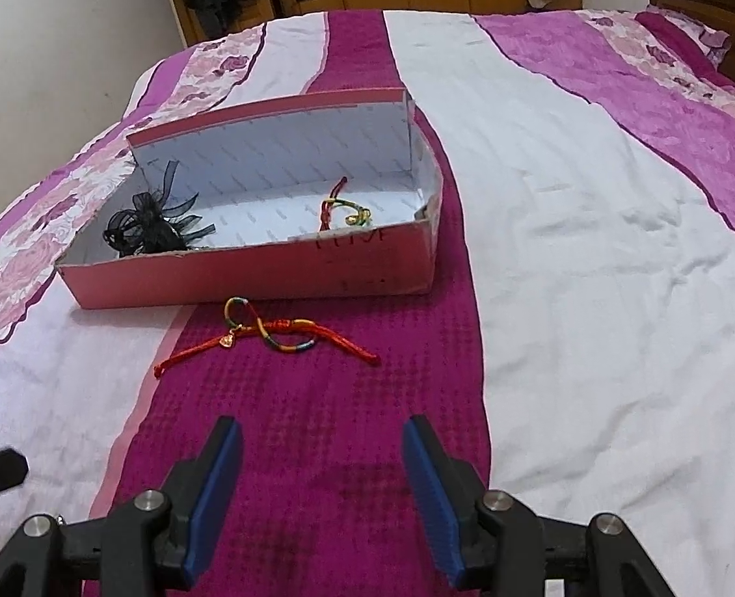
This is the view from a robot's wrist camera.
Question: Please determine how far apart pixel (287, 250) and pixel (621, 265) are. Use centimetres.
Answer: 21.2 cm

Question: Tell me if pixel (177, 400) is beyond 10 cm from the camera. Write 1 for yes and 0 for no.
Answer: 1

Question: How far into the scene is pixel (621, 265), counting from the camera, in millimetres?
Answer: 225 mm

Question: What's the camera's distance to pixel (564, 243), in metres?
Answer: 0.245 m

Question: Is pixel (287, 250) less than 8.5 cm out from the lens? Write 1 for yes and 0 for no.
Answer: 0

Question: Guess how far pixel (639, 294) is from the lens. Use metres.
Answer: 0.206 m

